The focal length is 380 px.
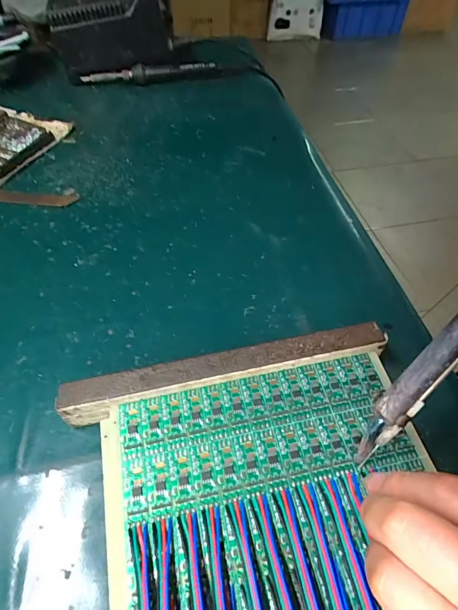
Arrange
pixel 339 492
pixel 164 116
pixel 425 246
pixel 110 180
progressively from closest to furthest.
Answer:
pixel 339 492, pixel 110 180, pixel 164 116, pixel 425 246

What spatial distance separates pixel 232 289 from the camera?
30.1 centimetres

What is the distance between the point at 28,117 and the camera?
466 mm

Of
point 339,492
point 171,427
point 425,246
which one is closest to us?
point 339,492

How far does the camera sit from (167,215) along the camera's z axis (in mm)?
360

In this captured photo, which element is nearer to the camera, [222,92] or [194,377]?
[194,377]

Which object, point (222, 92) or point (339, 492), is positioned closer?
point (339, 492)

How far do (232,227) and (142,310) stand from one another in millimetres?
116

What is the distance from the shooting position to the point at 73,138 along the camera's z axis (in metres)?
0.445

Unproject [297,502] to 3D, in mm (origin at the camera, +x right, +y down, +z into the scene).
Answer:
(34, 99, 190)

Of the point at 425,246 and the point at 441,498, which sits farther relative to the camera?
the point at 425,246

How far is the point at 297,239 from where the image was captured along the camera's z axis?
0.342 meters

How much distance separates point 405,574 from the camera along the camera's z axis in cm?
12.7

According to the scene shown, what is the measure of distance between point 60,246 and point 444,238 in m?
1.748

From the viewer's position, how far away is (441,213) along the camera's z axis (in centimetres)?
160.2

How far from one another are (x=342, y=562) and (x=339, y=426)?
0.209ft

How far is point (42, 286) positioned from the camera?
1.003 feet

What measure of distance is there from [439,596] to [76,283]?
0.951ft

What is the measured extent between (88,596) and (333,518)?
0.124m

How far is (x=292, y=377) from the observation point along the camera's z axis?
23.0 centimetres

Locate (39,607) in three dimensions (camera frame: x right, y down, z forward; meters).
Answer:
(-0.090, 0.143, 0.179)

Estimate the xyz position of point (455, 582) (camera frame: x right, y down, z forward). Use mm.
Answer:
(70, 85, 117)

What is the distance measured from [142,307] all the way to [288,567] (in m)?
0.191
